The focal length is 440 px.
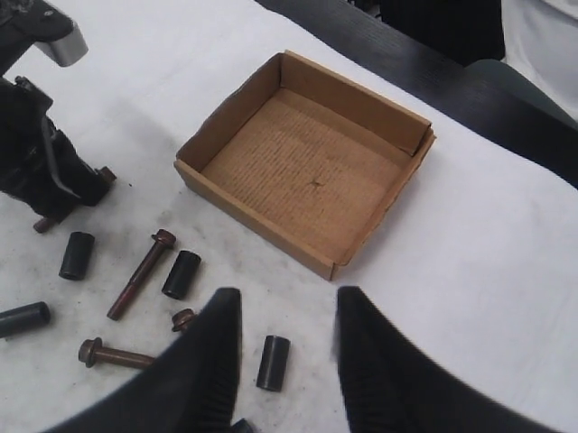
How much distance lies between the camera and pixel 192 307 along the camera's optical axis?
0.333 metres

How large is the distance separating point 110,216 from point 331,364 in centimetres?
21.2

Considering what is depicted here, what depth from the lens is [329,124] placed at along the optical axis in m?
0.414

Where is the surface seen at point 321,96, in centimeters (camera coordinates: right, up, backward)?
(2.9, 9.4, -41.6)

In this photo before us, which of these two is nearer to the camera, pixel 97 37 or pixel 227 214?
pixel 227 214

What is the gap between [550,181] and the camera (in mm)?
388

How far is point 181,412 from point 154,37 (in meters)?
0.467

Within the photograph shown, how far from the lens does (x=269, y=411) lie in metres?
0.300

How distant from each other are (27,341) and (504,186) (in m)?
0.396

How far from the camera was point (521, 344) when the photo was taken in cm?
32.4

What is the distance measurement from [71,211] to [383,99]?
277 millimetres

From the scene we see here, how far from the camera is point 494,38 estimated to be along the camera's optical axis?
71.5 centimetres

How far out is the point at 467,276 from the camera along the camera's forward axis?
348 mm

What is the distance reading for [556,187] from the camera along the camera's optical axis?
1.266 ft

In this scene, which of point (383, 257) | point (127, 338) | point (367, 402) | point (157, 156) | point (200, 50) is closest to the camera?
point (367, 402)

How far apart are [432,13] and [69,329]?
0.719 metres

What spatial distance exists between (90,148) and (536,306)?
39.1 centimetres

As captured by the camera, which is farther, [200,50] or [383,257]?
[200,50]

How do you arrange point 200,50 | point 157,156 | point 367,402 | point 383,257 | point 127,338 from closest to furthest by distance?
1. point 367,402
2. point 127,338
3. point 383,257
4. point 157,156
5. point 200,50

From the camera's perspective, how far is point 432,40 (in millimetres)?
776

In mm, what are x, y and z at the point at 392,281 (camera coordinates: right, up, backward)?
(80, -67, -345)

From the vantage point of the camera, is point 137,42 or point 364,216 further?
point 137,42

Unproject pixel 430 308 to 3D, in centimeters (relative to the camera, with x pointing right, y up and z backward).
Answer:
(10.6, -8.5, -33.5)
